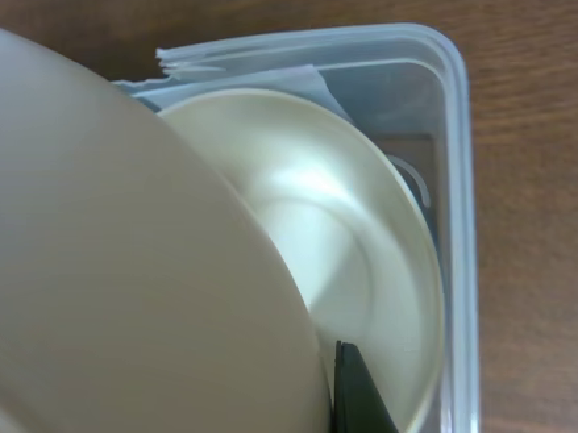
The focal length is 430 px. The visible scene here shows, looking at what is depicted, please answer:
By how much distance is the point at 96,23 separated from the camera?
1.037 feet

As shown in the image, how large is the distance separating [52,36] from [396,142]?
0.283m

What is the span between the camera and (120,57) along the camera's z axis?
305 mm

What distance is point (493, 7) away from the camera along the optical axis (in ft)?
0.686

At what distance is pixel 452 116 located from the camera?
5.28 inches

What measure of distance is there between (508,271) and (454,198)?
0.092 meters

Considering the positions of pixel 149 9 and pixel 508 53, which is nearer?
pixel 508 53

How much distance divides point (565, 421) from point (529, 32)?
0.608 feet

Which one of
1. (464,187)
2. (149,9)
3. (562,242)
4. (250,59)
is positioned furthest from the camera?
(149,9)

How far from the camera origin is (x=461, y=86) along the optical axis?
13.4 centimetres

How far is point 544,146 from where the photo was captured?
7.77 inches

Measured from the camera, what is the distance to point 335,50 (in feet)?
0.503

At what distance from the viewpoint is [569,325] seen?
190 mm

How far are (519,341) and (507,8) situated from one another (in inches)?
6.45

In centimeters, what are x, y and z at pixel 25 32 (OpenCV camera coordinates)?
(-21.1, -14.8, 34.7)

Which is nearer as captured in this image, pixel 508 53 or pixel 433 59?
pixel 433 59

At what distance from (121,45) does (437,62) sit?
24.8cm

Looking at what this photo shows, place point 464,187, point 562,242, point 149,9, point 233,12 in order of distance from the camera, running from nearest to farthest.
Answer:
point 464,187 < point 562,242 < point 233,12 < point 149,9

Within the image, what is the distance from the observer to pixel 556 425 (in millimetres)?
191

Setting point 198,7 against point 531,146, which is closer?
point 531,146

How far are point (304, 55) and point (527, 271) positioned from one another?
14.4cm

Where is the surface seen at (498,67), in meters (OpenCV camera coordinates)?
(0.105, -0.074, 0.207)

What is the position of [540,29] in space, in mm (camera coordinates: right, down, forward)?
(122, -91, 200)
